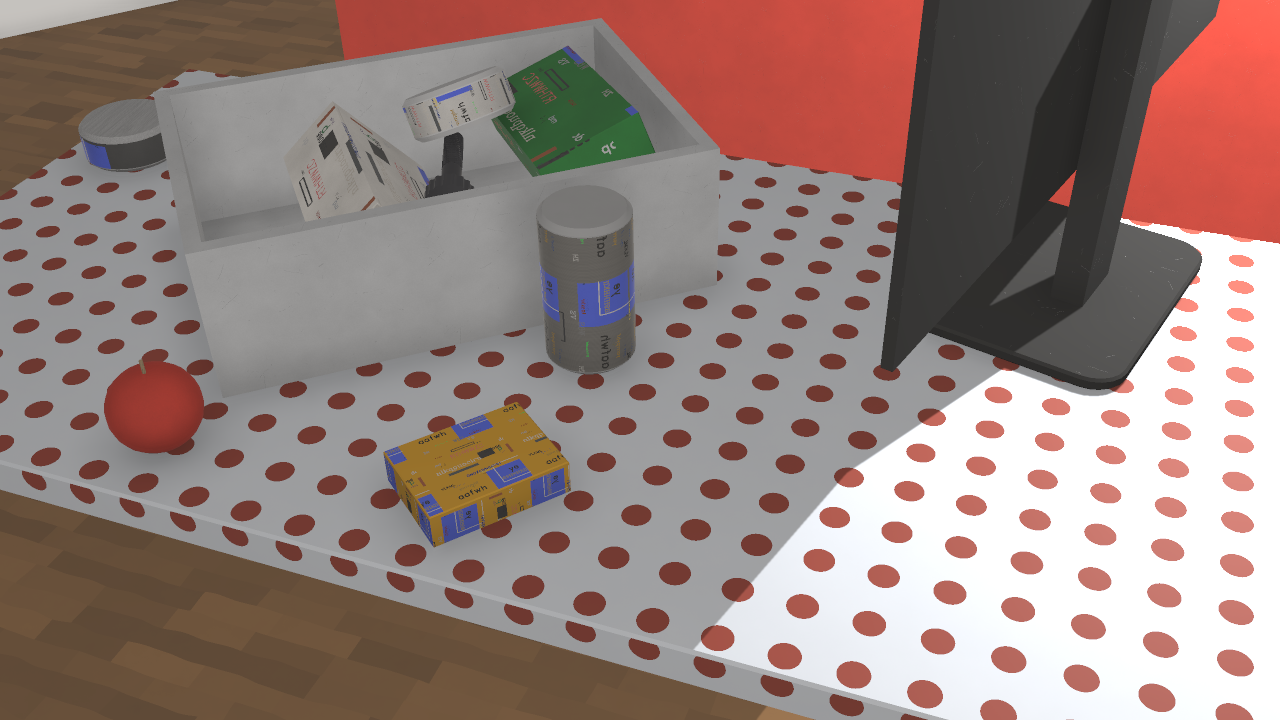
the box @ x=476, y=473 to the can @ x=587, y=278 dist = 158 millimetres
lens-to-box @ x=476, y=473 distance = 827 millimetres
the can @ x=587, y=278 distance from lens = 894 millimetres
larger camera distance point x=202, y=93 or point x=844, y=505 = point x=202, y=93
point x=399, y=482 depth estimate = 834 millimetres
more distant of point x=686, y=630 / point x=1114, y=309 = point x=1114, y=309
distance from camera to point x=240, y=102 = 1074 millimetres
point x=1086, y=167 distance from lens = 929 millimetres
